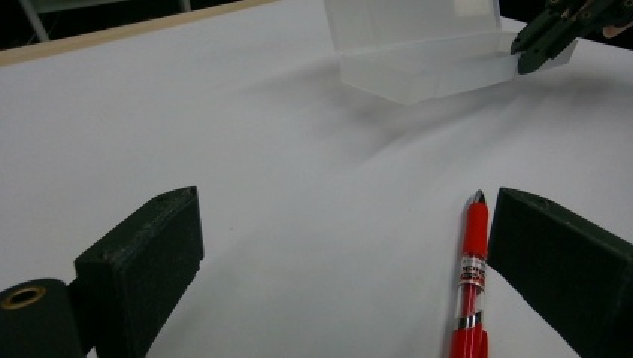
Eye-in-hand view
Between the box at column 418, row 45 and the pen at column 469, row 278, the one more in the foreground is the pen.
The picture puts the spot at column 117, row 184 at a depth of twenty centimetres.
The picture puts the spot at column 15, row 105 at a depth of twenty-six centimetres.
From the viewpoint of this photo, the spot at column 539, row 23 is twenty-four centimetres away.
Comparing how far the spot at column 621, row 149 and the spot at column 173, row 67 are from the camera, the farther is the spot at column 173, row 67.
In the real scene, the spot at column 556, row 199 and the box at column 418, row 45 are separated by seventeen centimetres, point to point.
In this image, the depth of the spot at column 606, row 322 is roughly six centimetres.
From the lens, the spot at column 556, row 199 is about twenty-two centimetres away.
